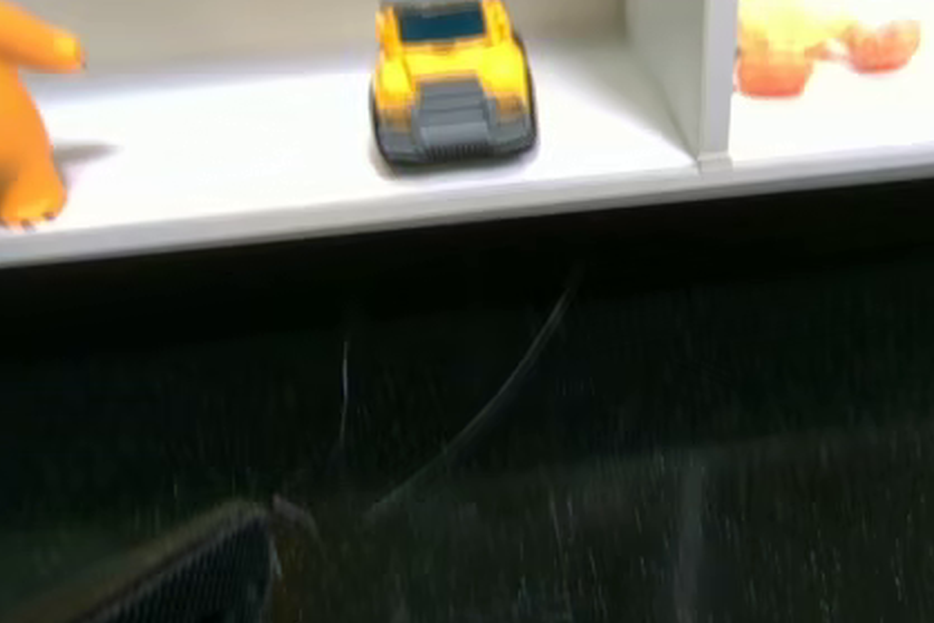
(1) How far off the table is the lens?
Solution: 0.22 meters
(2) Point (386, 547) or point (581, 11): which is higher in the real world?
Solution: Point (581, 11)
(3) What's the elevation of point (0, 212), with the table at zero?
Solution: 0.10 meters
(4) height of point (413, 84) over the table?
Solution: 0.13 meters
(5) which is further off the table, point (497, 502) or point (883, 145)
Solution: Point (883, 145)
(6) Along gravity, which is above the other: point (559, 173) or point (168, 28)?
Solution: Point (168, 28)
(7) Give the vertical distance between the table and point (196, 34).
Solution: 0.11 meters
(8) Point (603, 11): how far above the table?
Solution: 0.11 meters
